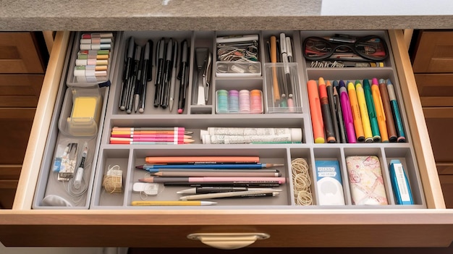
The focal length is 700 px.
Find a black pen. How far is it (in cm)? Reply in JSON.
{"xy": [218, 189], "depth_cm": 85.7}
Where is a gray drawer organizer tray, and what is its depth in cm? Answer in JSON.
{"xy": [230, 120], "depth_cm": 89.7}
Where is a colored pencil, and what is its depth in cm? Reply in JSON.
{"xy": [210, 179], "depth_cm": 86.5}
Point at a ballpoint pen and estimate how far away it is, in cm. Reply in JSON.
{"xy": [232, 195], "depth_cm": 85.2}
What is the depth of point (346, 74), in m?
0.952
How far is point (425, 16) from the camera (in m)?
0.845
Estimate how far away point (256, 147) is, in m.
0.871
